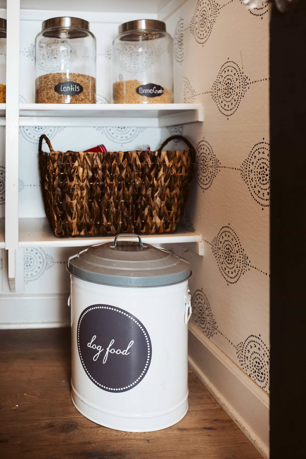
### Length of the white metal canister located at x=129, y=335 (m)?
0.47

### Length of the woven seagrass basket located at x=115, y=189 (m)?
0.40

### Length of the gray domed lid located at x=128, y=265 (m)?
0.29

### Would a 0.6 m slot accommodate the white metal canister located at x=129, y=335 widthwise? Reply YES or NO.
YES

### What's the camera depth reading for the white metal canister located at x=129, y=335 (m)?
1.42

